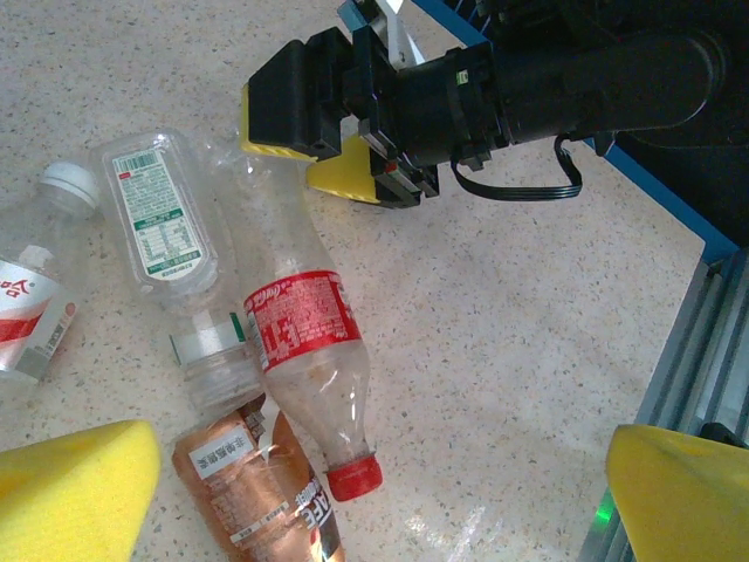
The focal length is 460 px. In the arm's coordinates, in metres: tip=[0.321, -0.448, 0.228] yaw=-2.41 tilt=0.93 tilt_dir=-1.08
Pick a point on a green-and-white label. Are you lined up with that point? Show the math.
Green-and-white label: at (158, 217)
Going straight down, the gripper lands at: (290, 469)
Error right in the picture: about -0.085 m
Error up in the picture: about 0.129 m
Picture right, in the arm's axes = (cos(yaw), sin(yaw)) = (cos(-2.41), sin(-2.41)) = (-0.744, -0.668)
Picture up, in the arm's axes = (-sin(yaw), cos(yaw)) = (0.668, -0.744)
Move = error right * picture right + error up * picture up = -0.085 * (-0.744, -0.668) + 0.129 * (0.668, -0.744) = (0.149, -0.039) m
New position = tip + move = (0.321, -0.448) + (0.149, -0.039) = (0.470, -0.487) m
Distance to move = sqrt(0.149^2 + (-0.039)^2) = 0.154 m
Lined up (within 0.02 m)? 0.154 >= 0.02, so no
